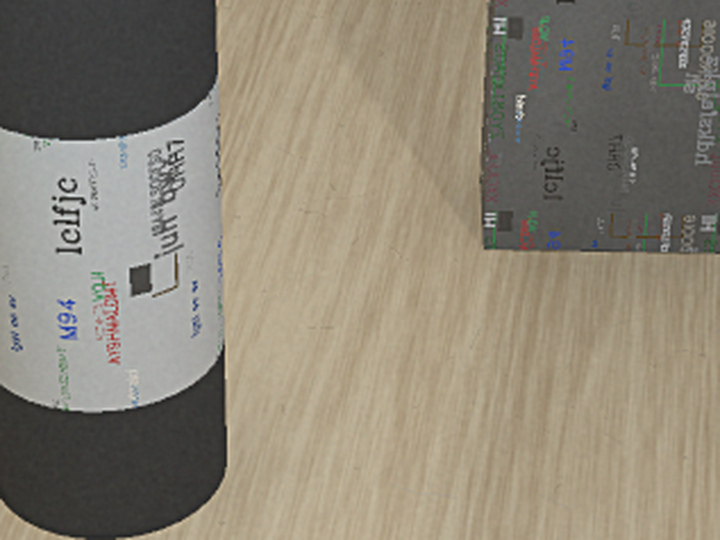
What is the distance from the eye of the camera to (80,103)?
1.664ft

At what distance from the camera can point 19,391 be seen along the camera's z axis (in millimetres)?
559

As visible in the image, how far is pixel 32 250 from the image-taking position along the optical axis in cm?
53.1

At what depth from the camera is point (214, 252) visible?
0.555 meters

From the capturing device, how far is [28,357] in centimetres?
55.0

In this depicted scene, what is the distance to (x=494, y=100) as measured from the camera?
2.149 feet

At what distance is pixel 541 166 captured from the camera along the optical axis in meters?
0.667
